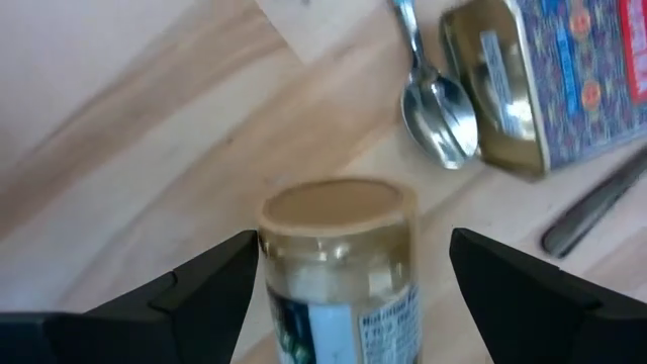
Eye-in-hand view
teleop check: sideways distance from claw to the gold lid at column 339, row 264? [centimetres] Reply in plain English.
Answer:
I'd say 0.6 centimetres to the left.
Could you estimate how far the gold lid at column 339, row 264 is from the camera? [centimetres] Reply in plain English.
Answer:
Estimated at 9.4 centimetres.
